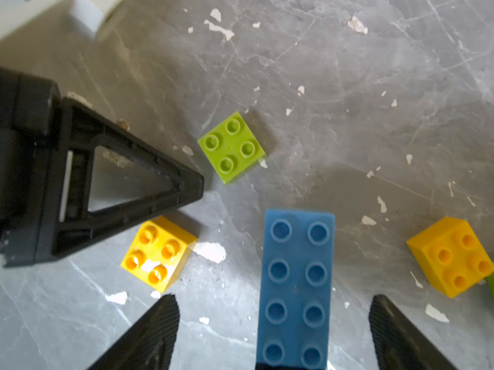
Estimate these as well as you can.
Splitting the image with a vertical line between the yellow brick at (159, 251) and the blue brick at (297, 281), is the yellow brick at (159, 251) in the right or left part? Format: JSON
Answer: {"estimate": "left"}
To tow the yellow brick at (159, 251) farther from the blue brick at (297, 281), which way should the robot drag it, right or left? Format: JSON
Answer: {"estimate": "left"}
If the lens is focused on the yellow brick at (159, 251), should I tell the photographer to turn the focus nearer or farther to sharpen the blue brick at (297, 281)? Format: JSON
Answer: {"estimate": "nearer"}
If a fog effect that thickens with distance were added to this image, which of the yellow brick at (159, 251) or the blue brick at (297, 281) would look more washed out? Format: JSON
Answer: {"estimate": "the yellow brick"}
